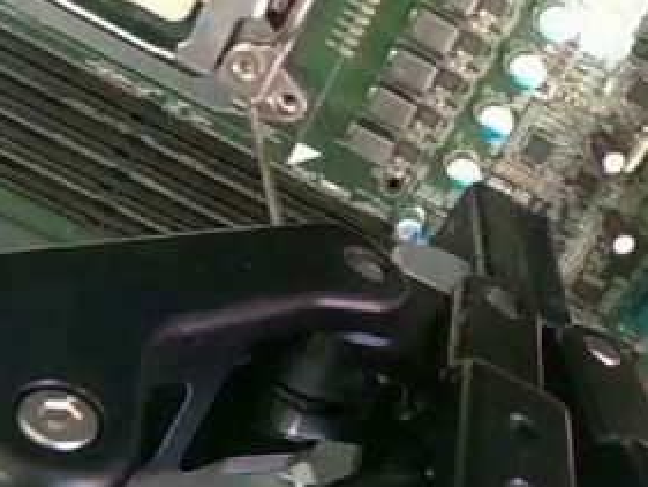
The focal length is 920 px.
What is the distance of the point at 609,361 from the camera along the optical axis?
0.120 meters

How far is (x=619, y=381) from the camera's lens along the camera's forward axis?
0.115m

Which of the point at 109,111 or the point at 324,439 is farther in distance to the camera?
the point at 109,111

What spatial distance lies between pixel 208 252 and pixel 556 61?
5.56 inches

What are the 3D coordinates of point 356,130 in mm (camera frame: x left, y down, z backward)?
(-8, -27, -224)

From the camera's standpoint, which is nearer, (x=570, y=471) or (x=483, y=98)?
(x=570, y=471)

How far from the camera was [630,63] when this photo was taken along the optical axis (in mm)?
215

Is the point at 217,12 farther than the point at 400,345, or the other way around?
the point at 217,12

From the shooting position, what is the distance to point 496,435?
0.286ft

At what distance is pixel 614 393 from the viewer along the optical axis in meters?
0.111

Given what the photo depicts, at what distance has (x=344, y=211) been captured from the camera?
0.780 ft

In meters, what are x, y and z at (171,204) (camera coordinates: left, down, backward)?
(0.039, -0.010, -0.242)

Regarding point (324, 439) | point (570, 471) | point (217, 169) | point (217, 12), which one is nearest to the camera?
point (570, 471)

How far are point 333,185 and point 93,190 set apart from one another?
0.201ft

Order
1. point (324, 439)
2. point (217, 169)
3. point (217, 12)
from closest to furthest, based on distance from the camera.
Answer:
point (324, 439), point (217, 12), point (217, 169)

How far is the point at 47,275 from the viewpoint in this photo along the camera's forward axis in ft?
0.286

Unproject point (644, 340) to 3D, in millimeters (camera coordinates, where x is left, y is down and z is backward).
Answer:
(-87, 26, -239)

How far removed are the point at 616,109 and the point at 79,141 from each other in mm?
134

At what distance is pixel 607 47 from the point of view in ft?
0.702

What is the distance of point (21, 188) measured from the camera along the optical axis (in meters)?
0.245

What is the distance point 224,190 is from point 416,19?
0.216 ft

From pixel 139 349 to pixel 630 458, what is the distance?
0.053m
